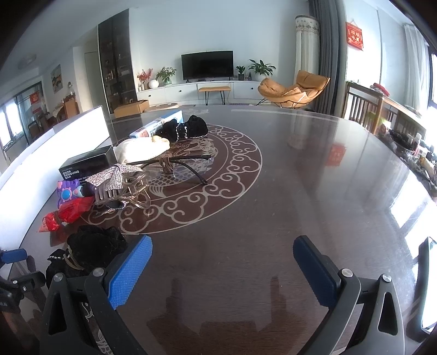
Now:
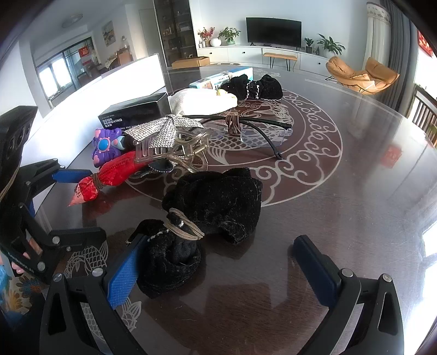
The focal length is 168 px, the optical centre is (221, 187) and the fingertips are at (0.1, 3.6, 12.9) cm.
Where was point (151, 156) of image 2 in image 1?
[107, 199]
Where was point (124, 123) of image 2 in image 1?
[81, 174]
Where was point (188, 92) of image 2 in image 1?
[129, 142]
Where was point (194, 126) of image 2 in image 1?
[136, 170]
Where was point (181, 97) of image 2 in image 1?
[123, 147]
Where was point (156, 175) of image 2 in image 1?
[113, 215]
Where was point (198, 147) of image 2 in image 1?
[140, 186]
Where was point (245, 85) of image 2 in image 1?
[175, 129]
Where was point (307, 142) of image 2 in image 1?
[229, 165]
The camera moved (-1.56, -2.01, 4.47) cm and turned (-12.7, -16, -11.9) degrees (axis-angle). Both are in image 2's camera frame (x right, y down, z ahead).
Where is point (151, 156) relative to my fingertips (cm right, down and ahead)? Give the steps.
In image 1: (107, 199)
Lens distortion: too large to triangulate
Depth ≈ 13.4 cm
Right of the camera ≈ -6.0 cm
Down from the camera ≈ -2.6 cm
Offset = (right, down, depth) - fingertips = (-6.0, -2.6, 13.4) - (0.1, 3.6, 12.9) = (-6.1, -6.2, 0.5) cm
Between the fingers? no
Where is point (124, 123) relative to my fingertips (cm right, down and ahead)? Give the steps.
In image 1: (81, 174)
Lens distortion: too large to triangulate
Depth ≈ 18.4 cm
Right of the camera ≈ -12.9 cm
Down from the camera ≈ -8.5 cm
Offset = (right, down, depth) - fingertips = (-12.9, -8.5, 18.4) - (0.1, 3.6, 12.9) = (-13.0, -12.1, 5.5) cm
Between the fingers? no
